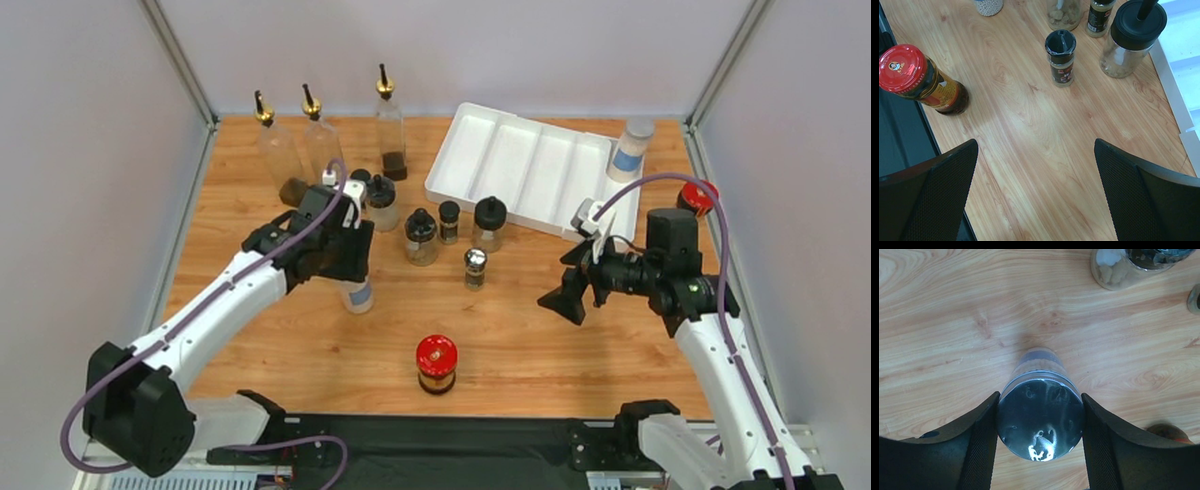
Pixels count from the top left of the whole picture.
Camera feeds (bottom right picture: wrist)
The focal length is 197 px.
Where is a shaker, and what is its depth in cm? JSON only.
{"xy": [1040, 429], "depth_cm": 11.9}
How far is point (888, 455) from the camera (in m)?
0.04
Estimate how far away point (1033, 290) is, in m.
0.24
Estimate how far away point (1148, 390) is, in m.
0.28
